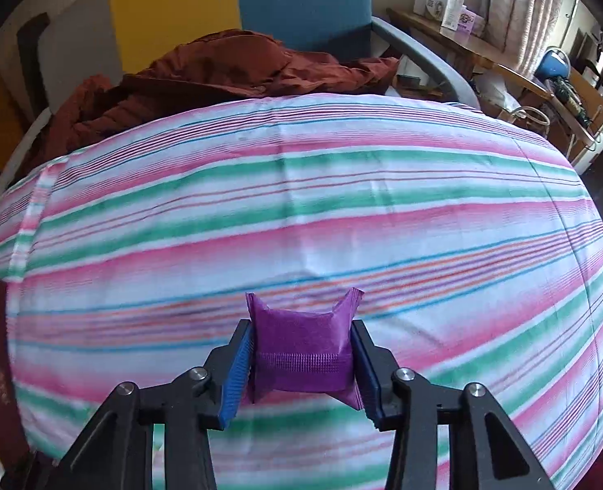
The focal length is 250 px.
what is distance of pixel column 151, row 117 to the camera
(Unit: centimeters) Digits only. 28.6
How far back from the lens is pixel column 295, row 112 in centimeters? Digits only. 22.7
Let me know the depth of pixel column 499, row 175. (Unit: centimeters) Digits only. 20.3
How far off is pixel column 157, row 404 from whoever took this picture in centimeters? Digits only. 5.8
Estimate the true distance between pixel column 295, row 112 and pixel column 499, row 175. (Unit: centimeters) Digits only. 22.7
